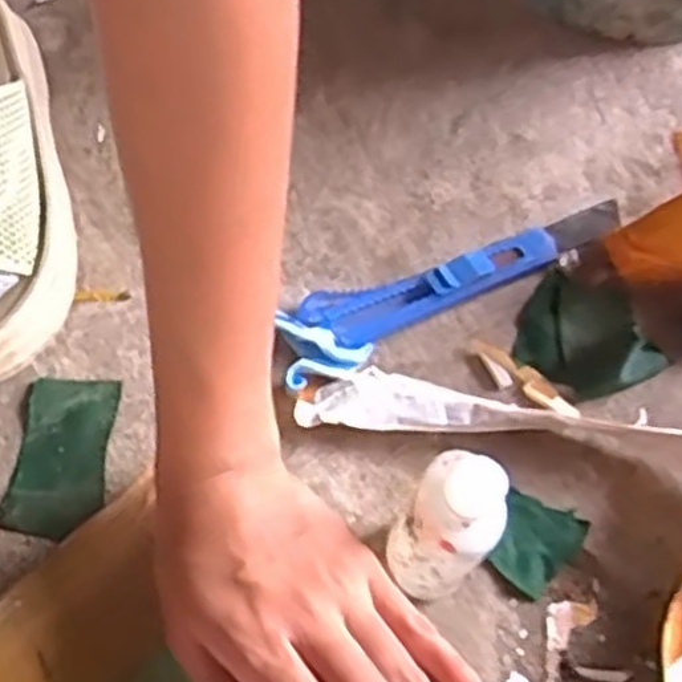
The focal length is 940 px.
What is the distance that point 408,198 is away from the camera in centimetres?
50.1

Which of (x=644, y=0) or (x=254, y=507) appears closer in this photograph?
(x=254, y=507)

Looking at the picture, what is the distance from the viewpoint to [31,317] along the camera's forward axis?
16.53 inches

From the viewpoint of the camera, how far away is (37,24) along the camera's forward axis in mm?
531

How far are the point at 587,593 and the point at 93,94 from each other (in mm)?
367

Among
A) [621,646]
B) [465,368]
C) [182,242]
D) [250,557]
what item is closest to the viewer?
[182,242]

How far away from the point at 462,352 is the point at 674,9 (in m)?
0.230

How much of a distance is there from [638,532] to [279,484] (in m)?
0.178

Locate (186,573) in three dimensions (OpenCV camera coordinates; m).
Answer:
(-0.054, 0.081, 0.320)

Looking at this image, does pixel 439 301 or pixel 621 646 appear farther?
pixel 439 301

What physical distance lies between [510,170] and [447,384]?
133 millimetres

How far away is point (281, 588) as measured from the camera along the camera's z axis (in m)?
0.312

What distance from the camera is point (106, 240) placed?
1.582 feet

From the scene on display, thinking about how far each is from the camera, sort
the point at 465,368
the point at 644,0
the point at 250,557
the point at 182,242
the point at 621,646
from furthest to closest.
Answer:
the point at 644,0 → the point at 465,368 → the point at 621,646 → the point at 250,557 → the point at 182,242

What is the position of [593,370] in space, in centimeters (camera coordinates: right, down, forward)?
(11.9, 1.4, 45.7)

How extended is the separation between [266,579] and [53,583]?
0.341ft

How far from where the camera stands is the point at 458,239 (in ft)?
1.596

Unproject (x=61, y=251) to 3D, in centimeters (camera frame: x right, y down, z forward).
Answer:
(-13.7, -4.4, 45.0)

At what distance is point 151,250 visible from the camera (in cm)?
29.3

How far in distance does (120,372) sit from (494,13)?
319 millimetres

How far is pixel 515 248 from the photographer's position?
478 millimetres

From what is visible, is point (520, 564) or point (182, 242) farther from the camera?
point (520, 564)

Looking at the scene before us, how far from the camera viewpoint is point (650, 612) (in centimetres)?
41.6
